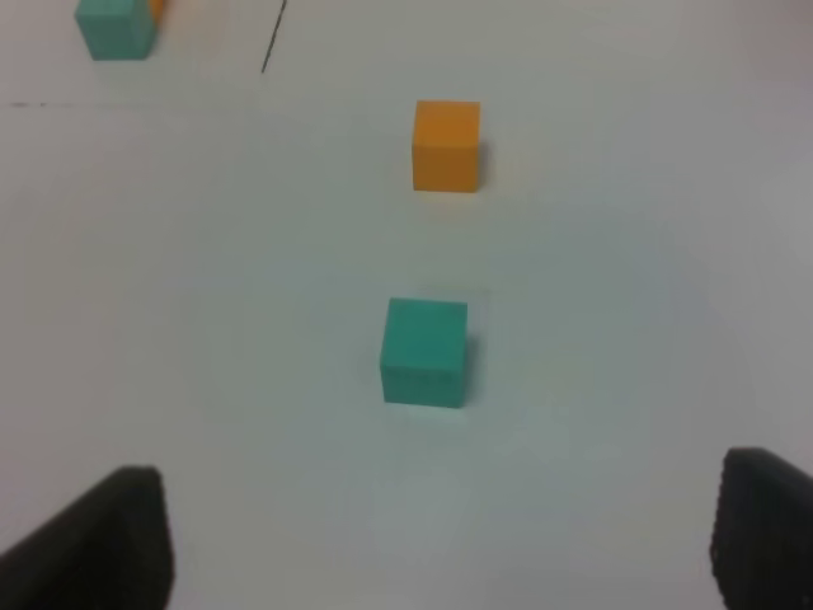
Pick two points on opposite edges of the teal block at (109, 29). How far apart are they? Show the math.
Physical span: about 5.4 cm
Endpoints: (80, 29), (155, 29)
Span in the image = 155 - 80 = 75 px
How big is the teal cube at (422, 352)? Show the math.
Physical span: about 5.3 cm
Endpoints: (421, 404), (425, 300)
Span in the image = sqrt((425 - 421)^2 + (404 - 300)^2) = 104 px
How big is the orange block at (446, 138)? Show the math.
Physical span: about 5.5 cm
Endpoints: (445, 191), (447, 101)
Span in the image = sqrt((447 - 445)^2 + (191 - 101)^2) = 90 px
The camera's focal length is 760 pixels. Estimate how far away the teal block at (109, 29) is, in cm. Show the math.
Distance = focal length * physical span / span in the image = 760 * 5.4 / 75 = 54.7 cm
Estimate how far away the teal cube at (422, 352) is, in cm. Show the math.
Distance = focal length * physical span / span in the image = 760 * 5.3 / 104 = 38.7 cm
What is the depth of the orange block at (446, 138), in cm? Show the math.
Distance = focal length * physical span / span in the image = 760 * 5.5 / 90 = 46.4 cm
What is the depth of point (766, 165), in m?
0.487
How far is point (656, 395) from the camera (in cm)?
38.8
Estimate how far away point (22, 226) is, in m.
0.483
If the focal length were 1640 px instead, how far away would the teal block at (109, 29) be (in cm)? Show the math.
Distance = focal length * physical span / span in the image = 1640 * 5.4 / 75 = 118.1 cm
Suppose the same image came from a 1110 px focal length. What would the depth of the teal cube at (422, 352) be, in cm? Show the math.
Distance = focal length * physical span / span in the image = 1110 * 5.3 / 104 = 56.6 cm
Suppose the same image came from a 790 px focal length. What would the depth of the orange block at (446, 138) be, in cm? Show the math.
Distance = focal length * physical span / span in the image = 790 * 5.5 / 90 = 48.3 cm
